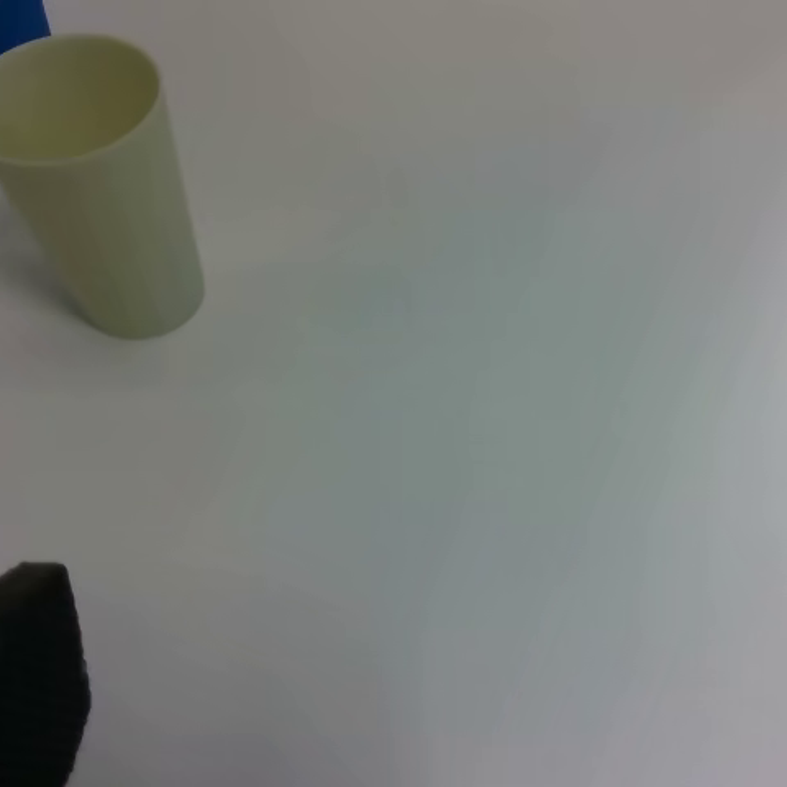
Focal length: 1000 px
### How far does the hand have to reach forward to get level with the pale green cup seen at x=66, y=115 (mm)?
In the gripper's forward direction, the gap from the tips to the pale green cup seen at x=66, y=115 measures 319 millimetres.

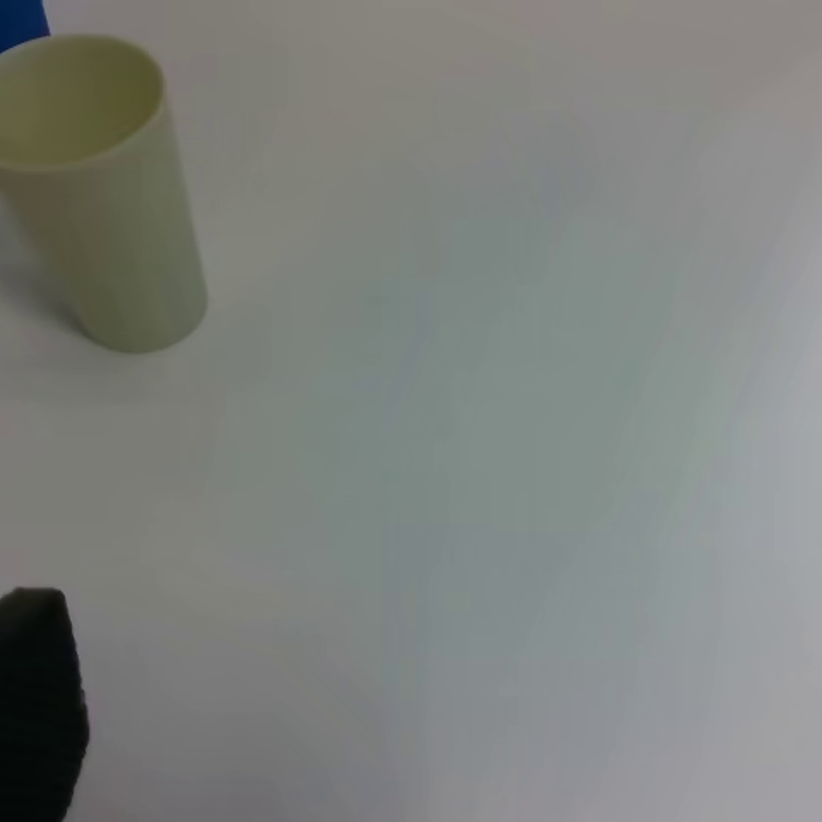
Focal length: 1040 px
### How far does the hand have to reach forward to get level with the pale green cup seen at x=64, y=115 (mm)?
In the gripper's forward direction, the gap from the tips to the pale green cup seen at x=64, y=115 measures 319 millimetres.

